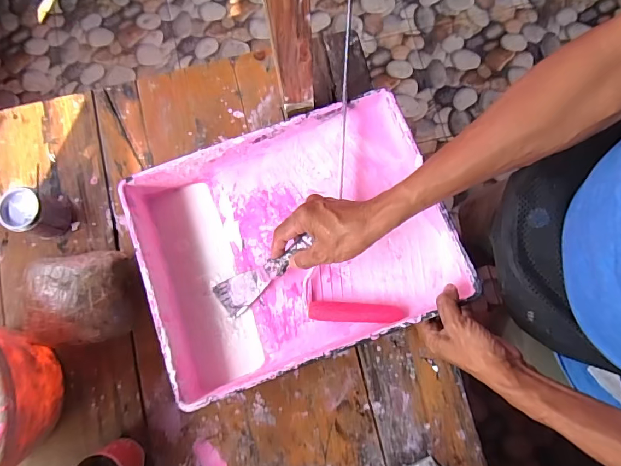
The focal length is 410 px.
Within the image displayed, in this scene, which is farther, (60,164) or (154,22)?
(154,22)

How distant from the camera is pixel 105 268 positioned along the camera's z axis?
0.496 m

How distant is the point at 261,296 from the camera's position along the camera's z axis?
510 millimetres

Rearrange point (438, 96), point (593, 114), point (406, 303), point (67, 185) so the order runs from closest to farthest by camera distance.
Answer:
point (593, 114)
point (406, 303)
point (67, 185)
point (438, 96)

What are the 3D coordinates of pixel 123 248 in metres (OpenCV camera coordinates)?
(-0.255, 0.021, 0.565)

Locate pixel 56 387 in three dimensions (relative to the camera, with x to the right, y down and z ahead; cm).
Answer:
(-31.0, 18.8, 50.4)

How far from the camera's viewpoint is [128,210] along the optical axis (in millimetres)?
493

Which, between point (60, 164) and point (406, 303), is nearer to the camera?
point (406, 303)

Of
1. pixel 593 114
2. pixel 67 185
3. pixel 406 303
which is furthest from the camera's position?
pixel 67 185

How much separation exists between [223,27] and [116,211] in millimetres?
1137

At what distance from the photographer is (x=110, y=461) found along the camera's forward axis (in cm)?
45.6

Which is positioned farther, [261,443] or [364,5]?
[364,5]

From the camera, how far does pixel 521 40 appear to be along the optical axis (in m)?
1.423

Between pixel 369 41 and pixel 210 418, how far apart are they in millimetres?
1326

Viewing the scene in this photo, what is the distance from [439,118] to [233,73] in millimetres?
956

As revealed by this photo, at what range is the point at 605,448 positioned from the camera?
0.324 m

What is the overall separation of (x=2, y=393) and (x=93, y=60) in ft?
4.555

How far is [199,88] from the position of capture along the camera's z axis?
606 millimetres

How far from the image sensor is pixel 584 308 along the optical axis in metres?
0.347

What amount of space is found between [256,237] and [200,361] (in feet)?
0.539

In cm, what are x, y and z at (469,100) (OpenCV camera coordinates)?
(54.0, -44.7, 139.9)

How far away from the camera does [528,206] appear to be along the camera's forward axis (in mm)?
414

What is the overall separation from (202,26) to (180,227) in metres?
1.197
